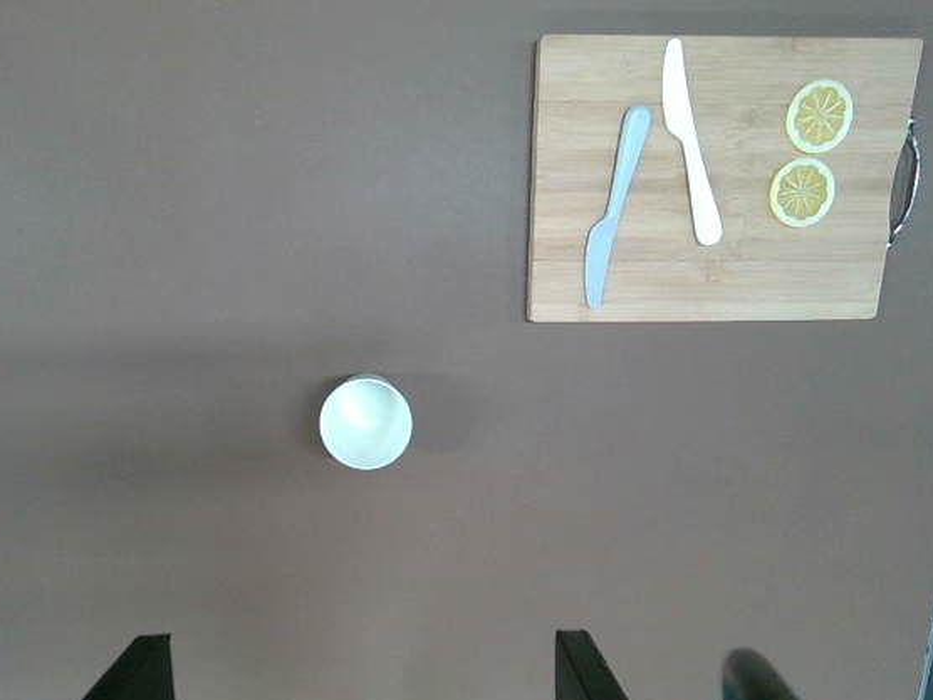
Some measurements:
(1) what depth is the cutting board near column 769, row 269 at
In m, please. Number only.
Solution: 0.596
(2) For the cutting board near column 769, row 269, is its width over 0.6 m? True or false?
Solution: False.
